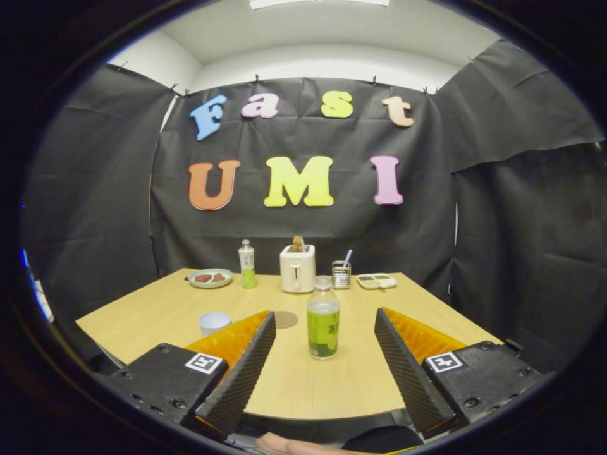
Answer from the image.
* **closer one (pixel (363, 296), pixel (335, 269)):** pixel (363, 296)
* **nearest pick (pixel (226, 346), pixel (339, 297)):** pixel (226, 346)
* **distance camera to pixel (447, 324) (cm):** 36.6
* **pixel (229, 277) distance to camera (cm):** 79.8
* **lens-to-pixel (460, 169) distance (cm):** 82.1
